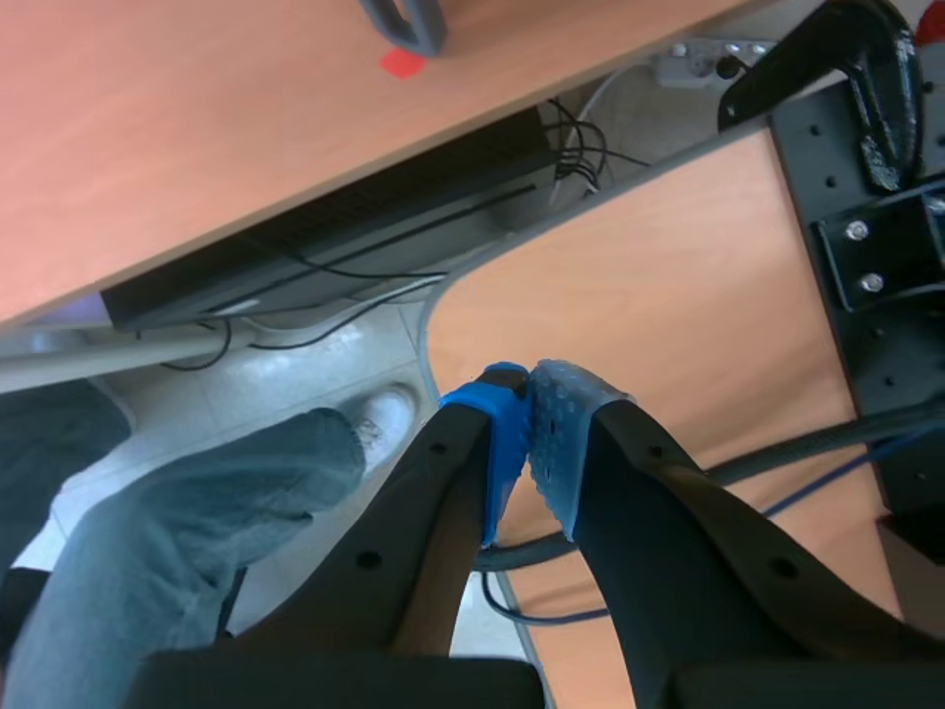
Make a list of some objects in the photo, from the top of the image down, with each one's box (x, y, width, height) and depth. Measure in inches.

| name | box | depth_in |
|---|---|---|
| white power strip | [651, 38, 124, 52] | 39.4 |
| red object | [381, 49, 44, 31] | 14.3 |
| white sneaker | [348, 384, 70, 90] | 42.8 |
| black cable | [474, 399, 471, 173] | 12.3 |
| black cable | [481, 572, 129, 54] | 15.2 |

